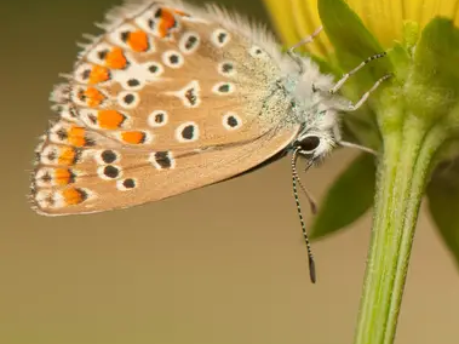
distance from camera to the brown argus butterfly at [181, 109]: 83 millimetres.
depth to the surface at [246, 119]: 83 millimetres.
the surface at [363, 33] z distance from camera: 79 millimetres.
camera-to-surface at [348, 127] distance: 87 millimetres.
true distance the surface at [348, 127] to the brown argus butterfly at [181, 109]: 9 millimetres.
